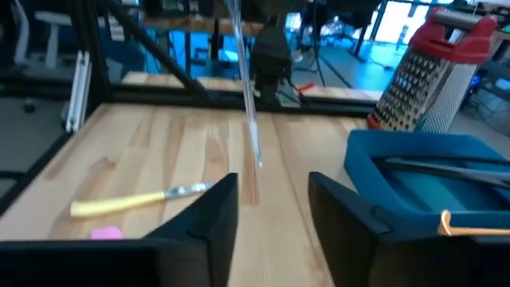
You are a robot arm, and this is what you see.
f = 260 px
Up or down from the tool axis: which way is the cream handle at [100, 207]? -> down
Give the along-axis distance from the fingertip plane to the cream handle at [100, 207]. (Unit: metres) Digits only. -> 0.180
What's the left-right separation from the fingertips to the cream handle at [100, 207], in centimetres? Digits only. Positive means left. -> 20.6
